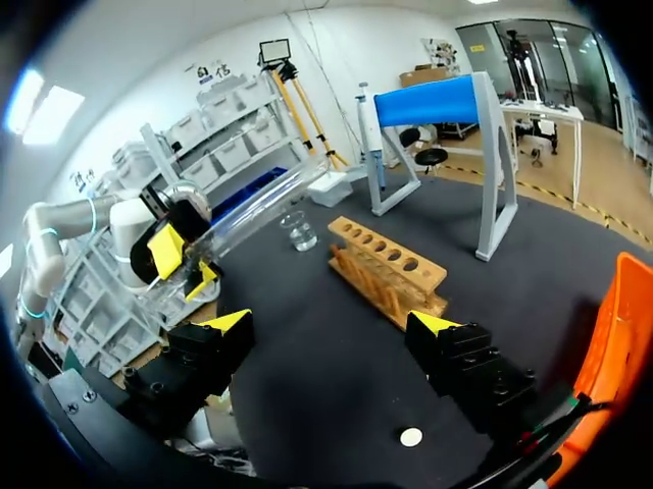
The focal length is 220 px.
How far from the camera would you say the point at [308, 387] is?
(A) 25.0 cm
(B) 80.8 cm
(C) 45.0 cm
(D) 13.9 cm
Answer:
A
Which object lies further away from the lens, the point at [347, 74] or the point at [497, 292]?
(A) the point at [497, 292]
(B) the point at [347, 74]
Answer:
B
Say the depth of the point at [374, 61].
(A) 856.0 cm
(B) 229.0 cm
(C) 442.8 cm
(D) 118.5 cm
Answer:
B
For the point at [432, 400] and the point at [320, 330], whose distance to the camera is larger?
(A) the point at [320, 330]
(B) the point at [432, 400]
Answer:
A
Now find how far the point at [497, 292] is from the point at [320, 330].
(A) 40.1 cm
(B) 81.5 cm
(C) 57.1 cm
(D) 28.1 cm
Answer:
D
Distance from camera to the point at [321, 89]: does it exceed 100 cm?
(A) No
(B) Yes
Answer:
B
